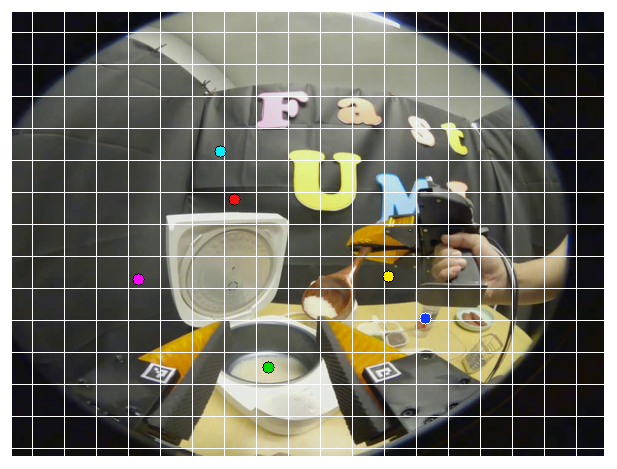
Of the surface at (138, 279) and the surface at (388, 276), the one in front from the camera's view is the surface at (138, 279).
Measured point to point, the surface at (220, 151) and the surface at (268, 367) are 41.3 inches apart.
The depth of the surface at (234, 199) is 34.1 inches.
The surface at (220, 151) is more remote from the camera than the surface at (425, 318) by 12.7 inches.
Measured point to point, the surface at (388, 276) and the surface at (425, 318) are 16.0 inches apart.
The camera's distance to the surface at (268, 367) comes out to 14.9 inches.
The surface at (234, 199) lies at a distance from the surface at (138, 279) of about 23.7 inches.
